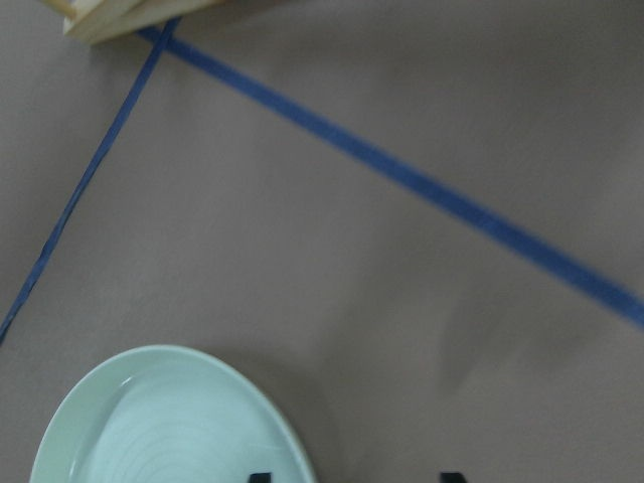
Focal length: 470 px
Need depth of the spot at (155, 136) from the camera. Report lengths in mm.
Its depth is about 286mm.
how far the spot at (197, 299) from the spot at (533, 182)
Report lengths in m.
Estimated: 0.177m.
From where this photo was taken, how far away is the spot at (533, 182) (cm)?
Maybe 20.1cm.
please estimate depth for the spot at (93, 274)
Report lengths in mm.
Depth: 290mm.
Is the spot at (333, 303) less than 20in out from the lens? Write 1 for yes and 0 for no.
1
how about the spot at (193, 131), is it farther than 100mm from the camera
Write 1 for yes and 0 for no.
1
